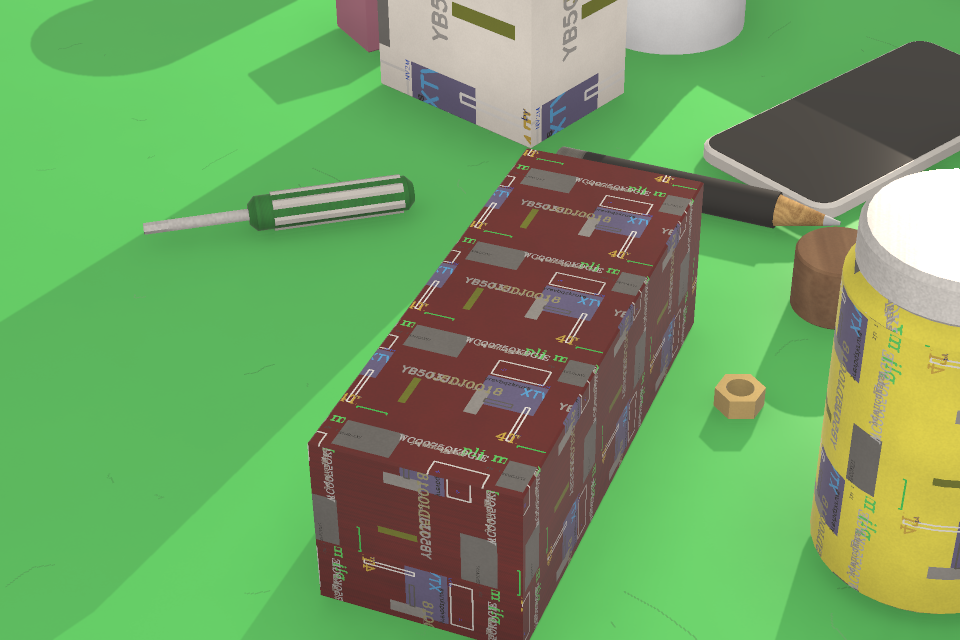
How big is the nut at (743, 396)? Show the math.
Actual span ~ 1.8 cm
Edges: (714, 396), (764, 396)
Span in the image = 764 - 714 = 50 px
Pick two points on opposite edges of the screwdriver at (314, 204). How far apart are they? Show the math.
Actual span ~ 11.4 cm
Edges: (143, 228), (414, 191)
Span in the image = sqrt((414 - 143)**2 + (228 - 191)**2) = 274 px
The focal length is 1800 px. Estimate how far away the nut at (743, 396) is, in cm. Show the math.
Distance = focal length * actual span / span in the image = 1800 * 1.8 / 50 = 64.8 cm
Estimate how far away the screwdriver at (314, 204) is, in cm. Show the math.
Distance = focal length * actual span / span in the image = 1800 * 11.4 / 274 = 74.9 cm
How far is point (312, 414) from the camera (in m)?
0.66
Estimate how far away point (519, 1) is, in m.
0.77
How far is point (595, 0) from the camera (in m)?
0.80
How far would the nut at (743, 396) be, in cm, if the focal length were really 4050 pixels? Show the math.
Distance = focal length * actual span / span in the image = 4050 * 1.8 / 50 = 145.8 cm
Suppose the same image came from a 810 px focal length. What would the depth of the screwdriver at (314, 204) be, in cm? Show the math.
Distance = focal length * actual span / span in the image = 810 * 11.4 / 274 = 33.7 cm
